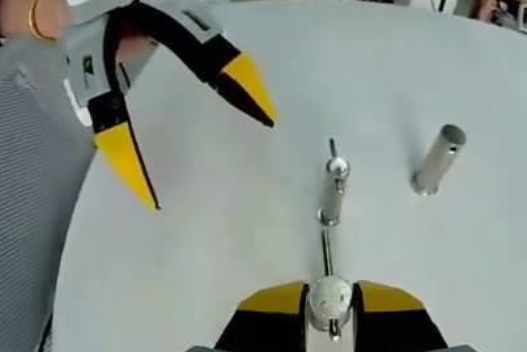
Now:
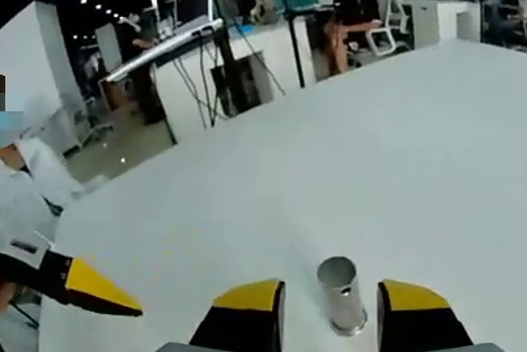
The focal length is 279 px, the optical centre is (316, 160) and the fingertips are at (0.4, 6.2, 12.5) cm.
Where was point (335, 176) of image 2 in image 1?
[457, 92]
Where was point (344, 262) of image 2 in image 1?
[459, 130]
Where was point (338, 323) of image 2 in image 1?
[418, 180]
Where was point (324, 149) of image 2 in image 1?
[457, 70]
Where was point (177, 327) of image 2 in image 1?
[287, 156]
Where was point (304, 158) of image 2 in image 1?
[438, 67]
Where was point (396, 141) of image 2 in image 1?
[511, 101]
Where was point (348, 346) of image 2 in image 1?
[417, 203]
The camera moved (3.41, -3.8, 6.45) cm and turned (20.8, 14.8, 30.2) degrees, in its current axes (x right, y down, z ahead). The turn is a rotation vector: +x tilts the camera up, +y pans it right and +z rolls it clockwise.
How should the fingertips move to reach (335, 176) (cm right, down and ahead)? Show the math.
Same point in image 1: (457, 92)
Lens distortion: too large to triangulate
Depth by eye ~ 29.8 cm
Right of the camera = (x - centre x) * depth / focal length = (335 - 316) * 29.8 / 279 = 2.0 cm
Down from the camera = (y - centre y) * depth / focal length = (176 - 160) * 29.8 / 279 = 1.7 cm
From the fingertips = (right, down, depth) - fingertips = (2.0, 1.7, 29.8) - (0.4, 6.2, 12.5) = (1.6, -4.5, 17.3) cm
Between the fingers? no
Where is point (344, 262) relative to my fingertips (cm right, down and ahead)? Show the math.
Same point in image 1: (459, 130)
Lens distortion: too large to triangulate
Depth by eye ~ 13.1 cm
Right of the camera ~ 1.4 cm
Down from the camera ~ 5.1 cm
From the fingertips = (right, down, depth) - fingertips = (1.4, 5.1, 13.1) - (0.4, 6.2, 12.5) = (1.0, -1.1, 0.6) cm
Between the fingers? maybe
